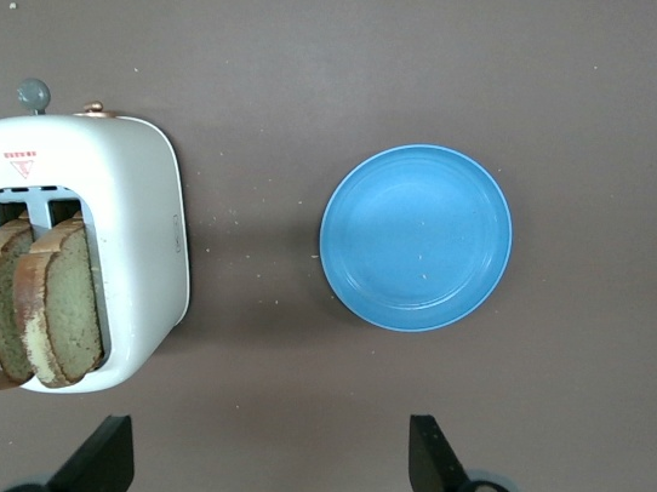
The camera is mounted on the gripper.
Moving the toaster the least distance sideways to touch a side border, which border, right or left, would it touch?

left

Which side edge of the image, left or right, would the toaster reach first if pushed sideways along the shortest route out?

left

